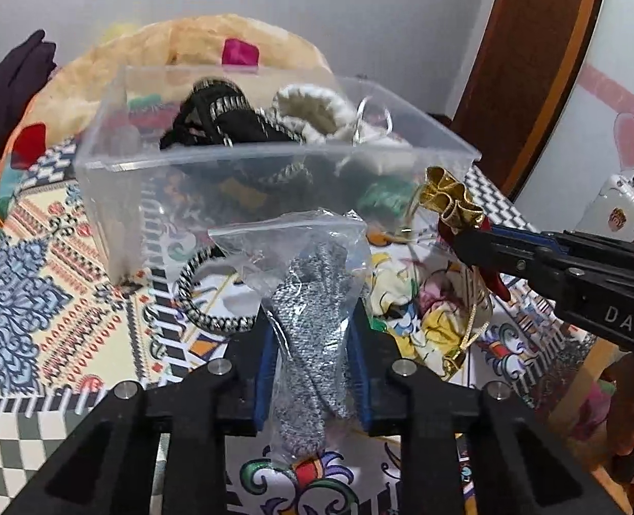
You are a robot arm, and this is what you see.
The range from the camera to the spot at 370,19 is 1.30 m.
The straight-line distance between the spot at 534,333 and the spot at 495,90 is 2.08 m.
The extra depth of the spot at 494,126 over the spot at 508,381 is 1.55 m.
